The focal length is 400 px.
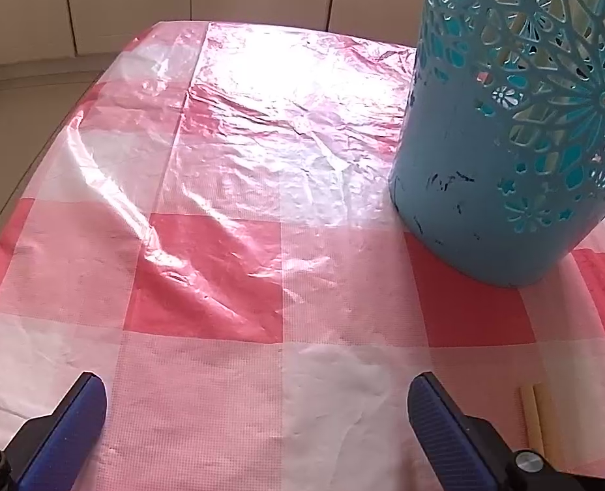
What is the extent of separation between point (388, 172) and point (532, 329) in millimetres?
105

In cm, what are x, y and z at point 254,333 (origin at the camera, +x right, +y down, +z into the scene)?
(-1.6, 3.0, 13.3)

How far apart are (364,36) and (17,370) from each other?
44.29 inches

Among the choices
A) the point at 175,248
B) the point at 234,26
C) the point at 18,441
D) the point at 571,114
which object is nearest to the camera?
the point at 18,441

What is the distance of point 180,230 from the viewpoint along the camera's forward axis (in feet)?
0.51

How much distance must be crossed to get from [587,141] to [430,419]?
97mm

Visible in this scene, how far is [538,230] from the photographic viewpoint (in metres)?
0.14

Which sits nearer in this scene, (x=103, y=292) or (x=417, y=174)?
(x=103, y=292)

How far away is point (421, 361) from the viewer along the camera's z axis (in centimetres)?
13.7

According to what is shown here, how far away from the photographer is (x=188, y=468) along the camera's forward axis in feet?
0.33

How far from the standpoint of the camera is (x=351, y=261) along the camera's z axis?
161 millimetres

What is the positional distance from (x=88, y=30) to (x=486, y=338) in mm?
1246

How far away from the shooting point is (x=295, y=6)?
93.8 centimetres

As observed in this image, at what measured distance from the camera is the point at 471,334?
0.485 feet

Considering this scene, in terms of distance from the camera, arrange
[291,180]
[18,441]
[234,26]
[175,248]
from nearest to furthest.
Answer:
[18,441] → [175,248] → [291,180] → [234,26]

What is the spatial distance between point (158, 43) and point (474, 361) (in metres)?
0.29

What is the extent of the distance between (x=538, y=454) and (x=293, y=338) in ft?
0.29

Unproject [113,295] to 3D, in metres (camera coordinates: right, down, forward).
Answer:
(-0.067, 0.018, 0.132)

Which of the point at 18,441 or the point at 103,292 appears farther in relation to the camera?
the point at 103,292

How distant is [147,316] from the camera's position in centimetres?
12.9

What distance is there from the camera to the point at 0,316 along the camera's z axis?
0.378 feet

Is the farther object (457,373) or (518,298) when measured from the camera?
(518,298)

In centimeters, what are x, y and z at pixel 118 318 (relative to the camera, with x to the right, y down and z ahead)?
(-6.3, 2.5, 12.6)
